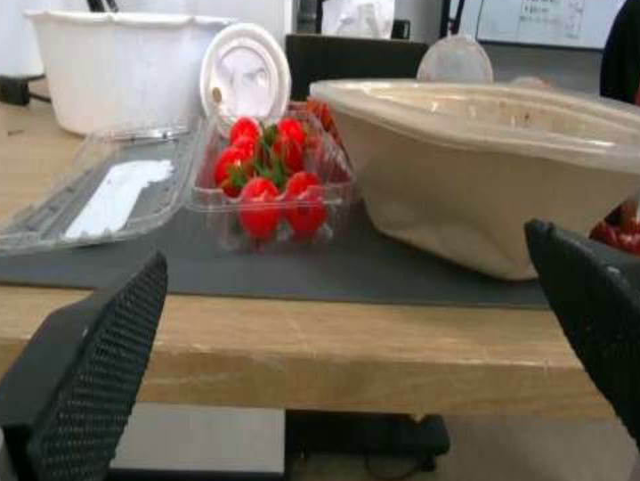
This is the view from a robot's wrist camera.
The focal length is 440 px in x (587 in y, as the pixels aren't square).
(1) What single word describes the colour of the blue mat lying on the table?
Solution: Grey
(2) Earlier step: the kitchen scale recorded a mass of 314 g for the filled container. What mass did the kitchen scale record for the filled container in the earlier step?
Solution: 314 g
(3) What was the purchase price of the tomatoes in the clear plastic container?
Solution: The price of the tomatoes cannot be determined from the photo.
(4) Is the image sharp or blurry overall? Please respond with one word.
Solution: Blurry
(5) Relative to the camera, is the surface at [78, 159] farther off than the surface at [316, 73]?
Solution: nope
(6) What's the spatial distance between the beige bowl at [494, 164] and the surface at [181, 52]? Reply in plain English.
Solution: The Euclidean distance from the beige bowl at [494, 164] to the surface at [181, 52] measures 0.326 m.
(7) depth of the beige bowl at [494, 164]
Reply in plain English.
Solution: The camera sees the beige bowl at [494, 164] at a depth of 0.187 m.
(8) does the surface at [283, 208] sit closer to the lens than the surface at [280, 147] does
Solution: yep
